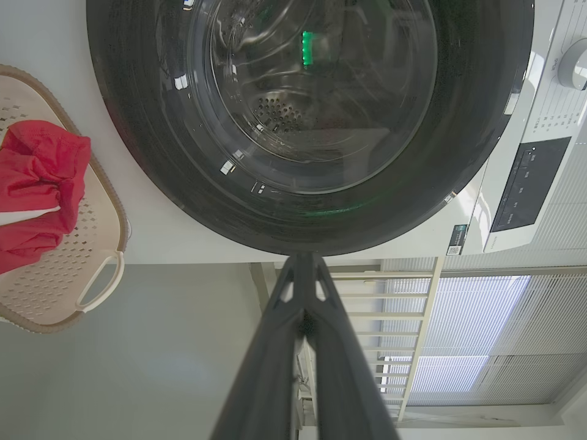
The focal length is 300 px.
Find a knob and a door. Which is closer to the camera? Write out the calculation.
Knob: pixel (582, 62), depth ≈ 32.5 cm
Door: pixel (157, 153), depth ≈ 37.3 cm
Comparison: 32.5 < 37.3
Closer to the camera: knob
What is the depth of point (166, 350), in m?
0.812
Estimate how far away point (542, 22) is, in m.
0.315
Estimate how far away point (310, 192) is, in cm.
42.4
